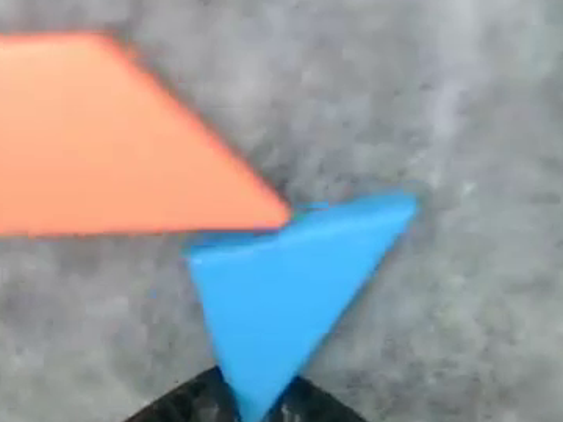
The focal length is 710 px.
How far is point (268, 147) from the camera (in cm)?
10.9
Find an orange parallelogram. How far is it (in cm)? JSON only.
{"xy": [14, 135], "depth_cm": 9.7}
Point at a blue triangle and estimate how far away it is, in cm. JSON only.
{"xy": [293, 285], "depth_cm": 10.8}
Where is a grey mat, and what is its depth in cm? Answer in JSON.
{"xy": [560, 379], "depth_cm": 13.5}
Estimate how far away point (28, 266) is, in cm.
11.5
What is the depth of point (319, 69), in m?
0.105
